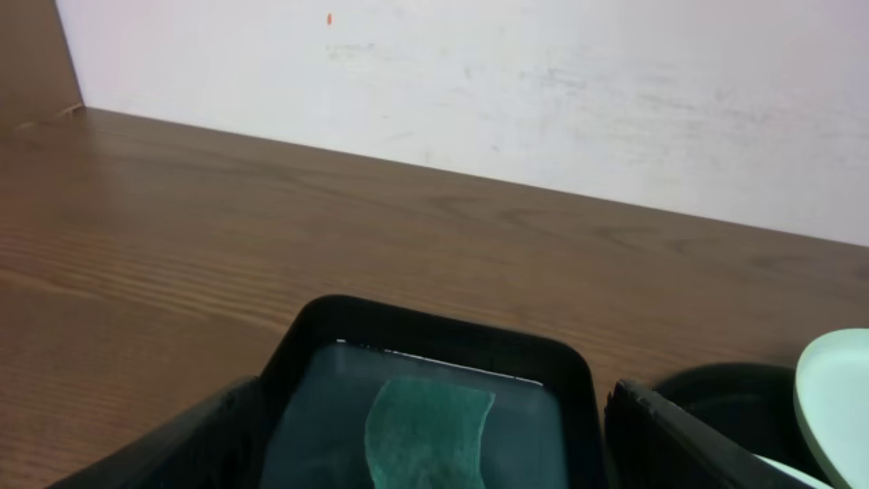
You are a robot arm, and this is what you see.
my fingertips and the white plate at <831, 394>: how far apart in millimetres? -> 357 mm.
